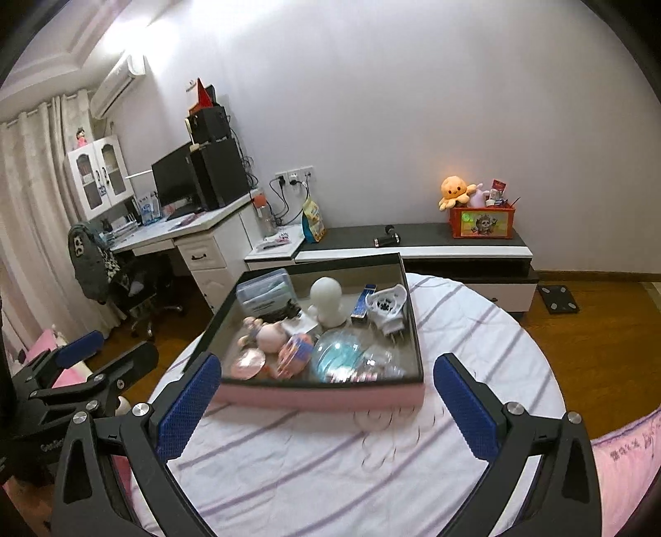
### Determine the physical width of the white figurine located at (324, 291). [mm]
40 mm

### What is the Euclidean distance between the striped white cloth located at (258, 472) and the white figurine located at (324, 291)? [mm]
232 mm

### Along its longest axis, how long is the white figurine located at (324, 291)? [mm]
70 mm

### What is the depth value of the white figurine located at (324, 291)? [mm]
327 mm

